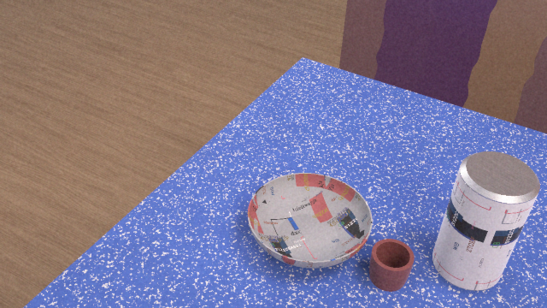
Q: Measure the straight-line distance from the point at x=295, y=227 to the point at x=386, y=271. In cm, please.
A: approximately 11 cm
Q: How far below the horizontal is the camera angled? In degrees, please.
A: approximately 39°
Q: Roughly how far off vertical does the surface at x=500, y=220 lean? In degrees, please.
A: approximately 0°
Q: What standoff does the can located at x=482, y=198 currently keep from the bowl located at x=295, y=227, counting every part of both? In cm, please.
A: approximately 6 cm
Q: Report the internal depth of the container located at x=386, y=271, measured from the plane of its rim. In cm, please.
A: approximately 3 cm
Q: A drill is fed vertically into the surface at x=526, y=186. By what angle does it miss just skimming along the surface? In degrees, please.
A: approximately 90°
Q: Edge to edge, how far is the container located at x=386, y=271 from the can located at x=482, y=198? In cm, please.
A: approximately 3 cm
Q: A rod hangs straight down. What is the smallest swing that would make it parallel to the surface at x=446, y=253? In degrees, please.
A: approximately 0°
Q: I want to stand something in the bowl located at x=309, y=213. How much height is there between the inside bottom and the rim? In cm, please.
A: approximately 3 cm
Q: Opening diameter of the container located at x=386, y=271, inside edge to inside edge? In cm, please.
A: approximately 3 cm
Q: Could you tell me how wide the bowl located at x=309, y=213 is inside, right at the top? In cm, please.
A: approximately 12 cm
